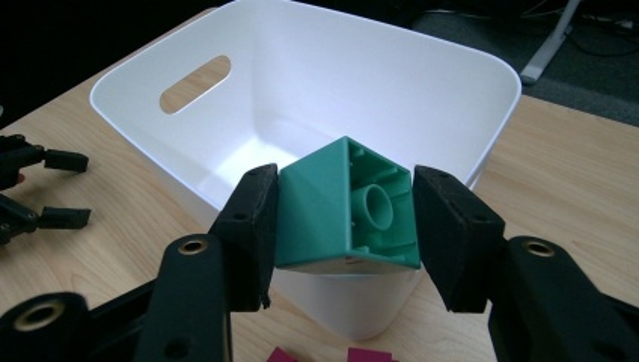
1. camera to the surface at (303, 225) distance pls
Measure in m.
0.091
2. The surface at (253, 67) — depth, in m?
0.345
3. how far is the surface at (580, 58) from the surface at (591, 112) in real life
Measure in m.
0.348
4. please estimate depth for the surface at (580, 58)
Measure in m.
1.388
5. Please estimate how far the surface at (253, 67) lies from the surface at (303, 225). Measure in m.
0.294
